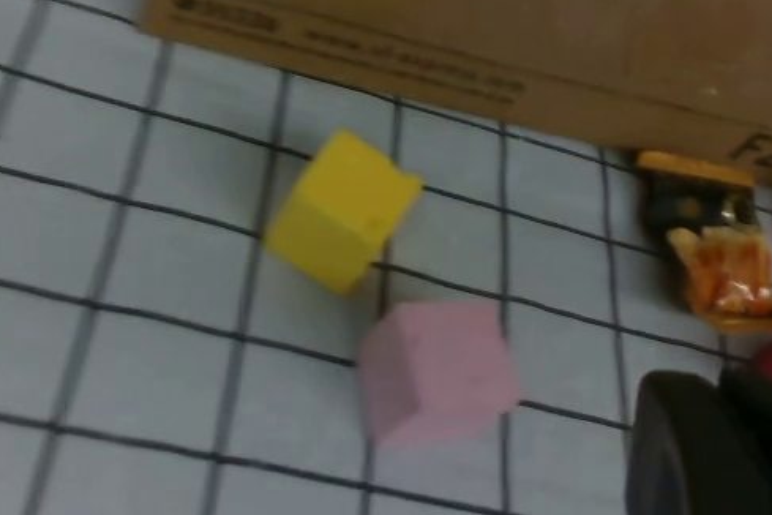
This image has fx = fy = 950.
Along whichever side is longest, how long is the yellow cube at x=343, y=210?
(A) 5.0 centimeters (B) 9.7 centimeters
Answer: A
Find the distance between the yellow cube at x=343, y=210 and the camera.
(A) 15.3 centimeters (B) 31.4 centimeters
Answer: B
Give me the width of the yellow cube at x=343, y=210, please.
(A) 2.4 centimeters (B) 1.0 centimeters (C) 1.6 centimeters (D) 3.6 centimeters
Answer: D
